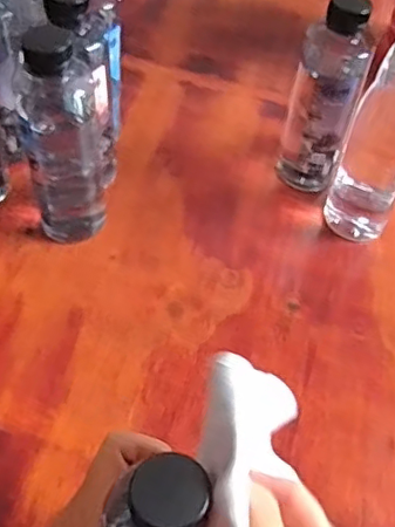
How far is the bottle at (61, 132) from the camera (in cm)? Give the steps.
Edges: (43, 23), (78, 242)
Physical span ≈ 16.4 cm
Apparent span = √((78 − 43)² + (242 − 23)²) = 222 px
Focal length ≈ 660 px
Depth = focal length × physical span ÷ apparent span = 660 × 16.4 ÷ 222 = 48.8 cm
